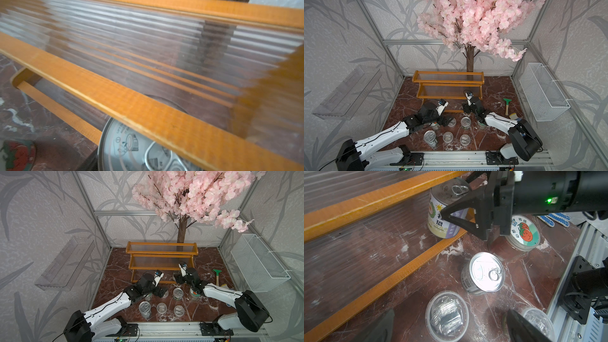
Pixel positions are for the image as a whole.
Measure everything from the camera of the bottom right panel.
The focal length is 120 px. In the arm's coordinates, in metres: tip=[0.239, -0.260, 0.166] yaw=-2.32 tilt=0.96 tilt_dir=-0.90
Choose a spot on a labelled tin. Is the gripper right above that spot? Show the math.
Labelled tin: pixel (441, 226)
Going straight down, the gripper lands at: (436, 315)
Error right in the picture ≈ 0.001 m
Error up in the picture ≈ 0.138 m
Picture right, in the arm's axes = (cos(yaw), sin(yaw)) = (cos(-2.32), sin(-2.32)) = (-0.681, -0.732)
Picture up, in the arm's axes = (-sin(yaw), cos(yaw)) = (0.732, -0.681)
Move = error right × picture right + error up × picture up = 0.001 × (-0.681, -0.732) + 0.138 × (0.732, -0.681) = (0.100, -0.095) m
Goal = tip + move = (0.239, -0.260) + (0.100, -0.095) = (0.339, -0.355) m
Length of the move = √(0.100² + (-0.095)²) = 0.138 m
Lined up (within 0.02 m)? 0.138 ≥ 0.02, so no
